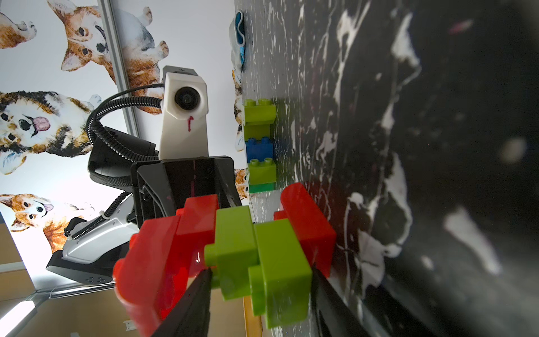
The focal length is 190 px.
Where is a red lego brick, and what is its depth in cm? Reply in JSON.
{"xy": [313, 229], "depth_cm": 9.1}
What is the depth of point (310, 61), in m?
0.095
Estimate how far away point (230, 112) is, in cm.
76.3
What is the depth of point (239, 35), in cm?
40.6
